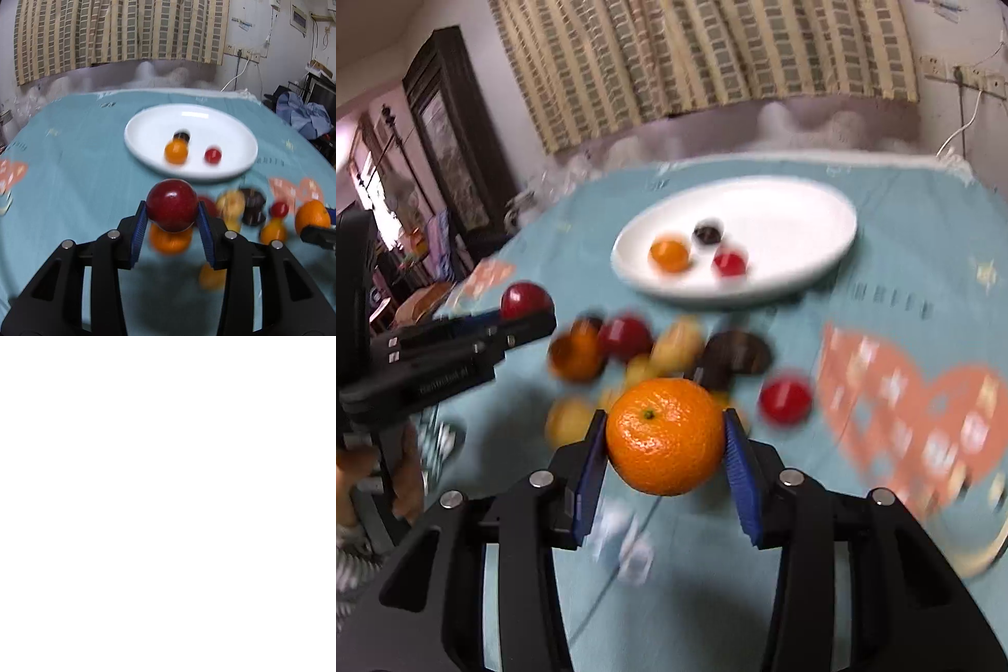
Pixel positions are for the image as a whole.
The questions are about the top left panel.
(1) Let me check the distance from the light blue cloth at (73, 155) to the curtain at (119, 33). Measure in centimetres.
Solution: around 76.7cm
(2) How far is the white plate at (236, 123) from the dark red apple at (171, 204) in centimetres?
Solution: around 30.8cm
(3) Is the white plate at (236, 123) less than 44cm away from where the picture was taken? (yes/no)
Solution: yes
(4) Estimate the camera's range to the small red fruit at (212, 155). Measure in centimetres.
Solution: around 24.6cm
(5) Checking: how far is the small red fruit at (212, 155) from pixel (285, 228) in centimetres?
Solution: around 15.6cm
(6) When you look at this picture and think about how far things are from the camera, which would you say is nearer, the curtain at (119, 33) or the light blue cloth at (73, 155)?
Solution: the light blue cloth
